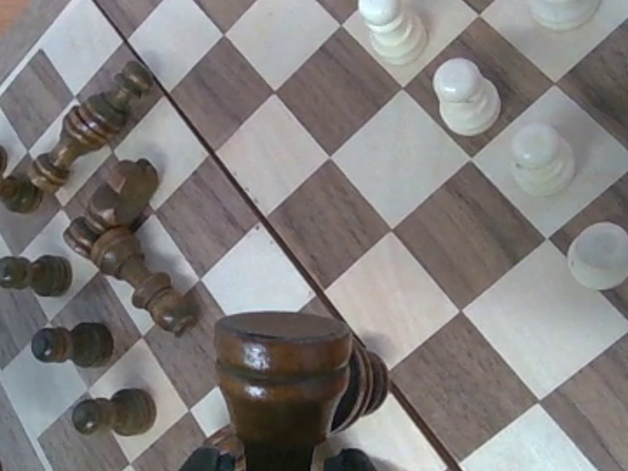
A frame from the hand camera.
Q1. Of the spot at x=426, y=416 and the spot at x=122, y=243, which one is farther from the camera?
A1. spot at x=122, y=243

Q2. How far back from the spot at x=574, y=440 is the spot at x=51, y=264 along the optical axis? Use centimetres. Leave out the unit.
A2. 6.4

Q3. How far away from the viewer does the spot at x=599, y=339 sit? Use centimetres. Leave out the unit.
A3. 17.6

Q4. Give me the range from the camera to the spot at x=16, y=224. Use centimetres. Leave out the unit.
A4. 25.9

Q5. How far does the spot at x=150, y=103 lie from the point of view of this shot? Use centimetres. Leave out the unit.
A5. 24.1

